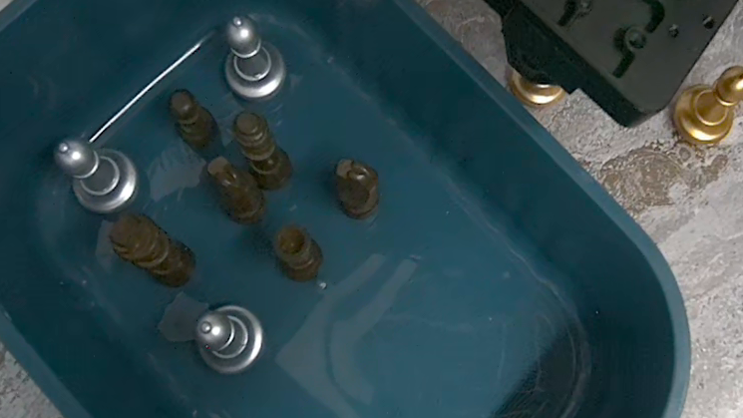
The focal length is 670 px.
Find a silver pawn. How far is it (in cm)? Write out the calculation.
Position in the image: (99, 172)
Endpoints: (57, 166), (136, 193)
Apparent size = √((136 - 57)² + (193 - 166)²) = 83 px
Real size ≈ 3.1 cm
Depth = focal length × real size / apparent size = 670 × 3.1 / 83 = 25.0 cm
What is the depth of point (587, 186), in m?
0.215
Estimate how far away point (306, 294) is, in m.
0.267
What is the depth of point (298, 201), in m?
0.274
